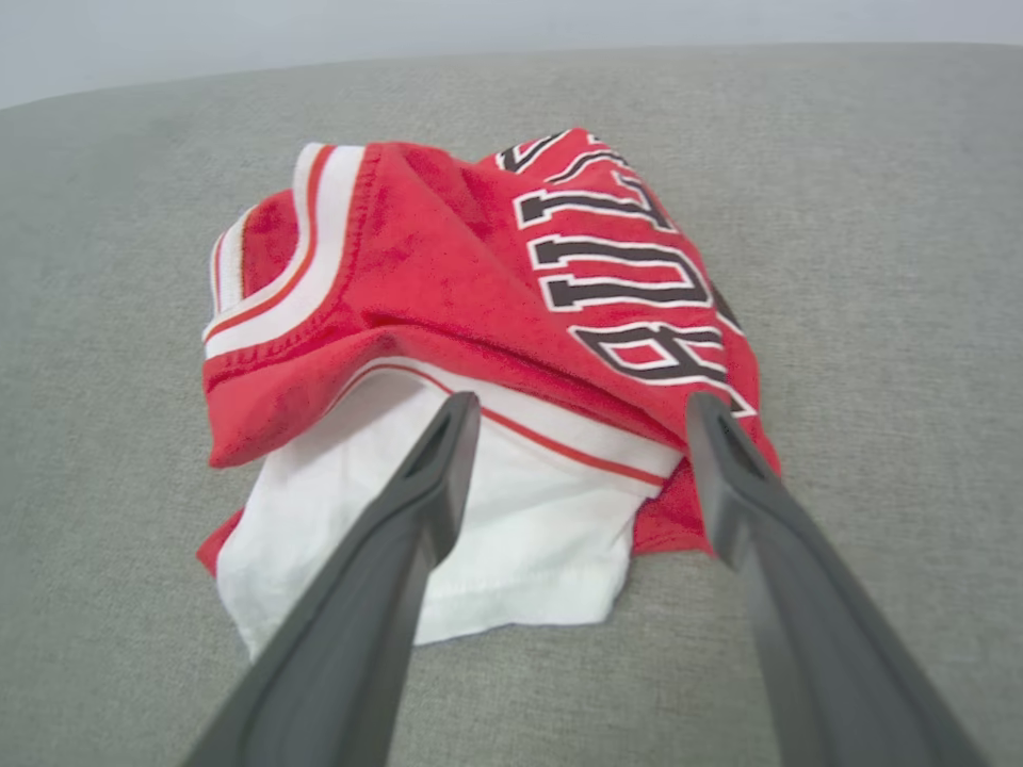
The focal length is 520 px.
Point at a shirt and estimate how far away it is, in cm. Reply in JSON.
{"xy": [450, 277], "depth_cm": 15.7}
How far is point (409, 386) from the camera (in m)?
0.17
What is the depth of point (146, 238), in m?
0.30
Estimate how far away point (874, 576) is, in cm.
17.5
